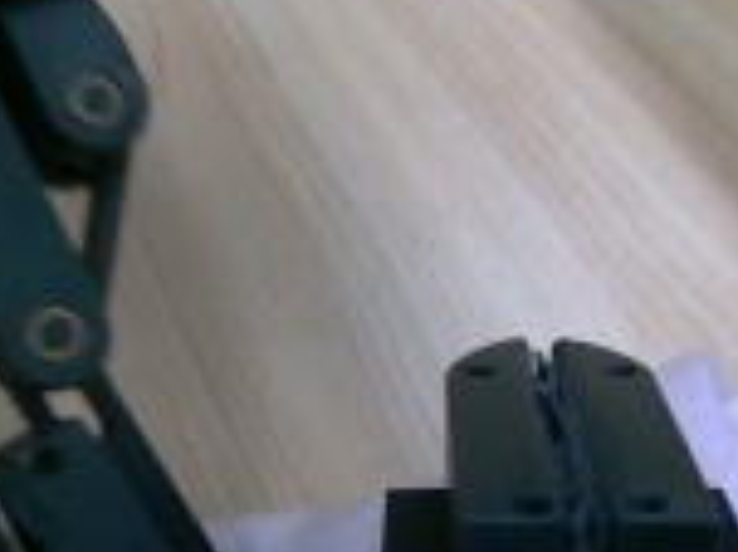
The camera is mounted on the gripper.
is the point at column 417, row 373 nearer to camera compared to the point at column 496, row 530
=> no
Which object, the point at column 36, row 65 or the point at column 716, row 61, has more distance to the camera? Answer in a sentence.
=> The point at column 716, row 61 is further.
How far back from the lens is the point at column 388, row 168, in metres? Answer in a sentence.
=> It's roughly 0.193 m from the lens.
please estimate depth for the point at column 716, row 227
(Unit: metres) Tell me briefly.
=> Depth: 0.185 m.
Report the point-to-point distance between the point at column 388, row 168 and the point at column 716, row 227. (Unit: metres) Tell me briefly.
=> ~0.059 m
